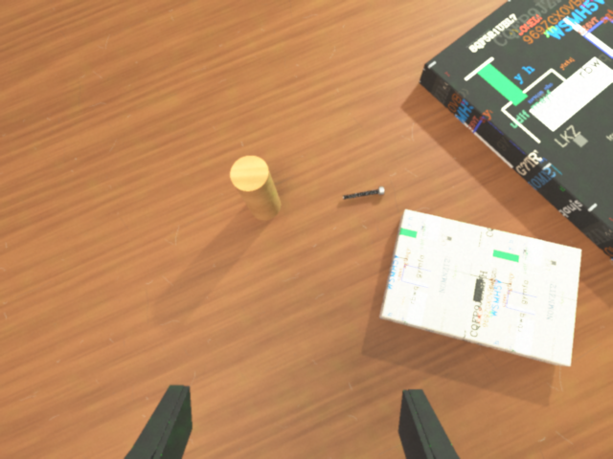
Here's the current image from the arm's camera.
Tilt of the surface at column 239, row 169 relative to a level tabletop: 0 degrees
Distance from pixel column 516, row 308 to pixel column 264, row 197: 18 centimeters
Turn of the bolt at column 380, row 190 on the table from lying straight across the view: 9 degrees
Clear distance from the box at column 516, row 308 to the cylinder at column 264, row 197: 9 centimeters
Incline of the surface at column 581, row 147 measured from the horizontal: 0 degrees
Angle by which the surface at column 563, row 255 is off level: 0 degrees
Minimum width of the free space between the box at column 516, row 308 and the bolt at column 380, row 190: 2 centimeters
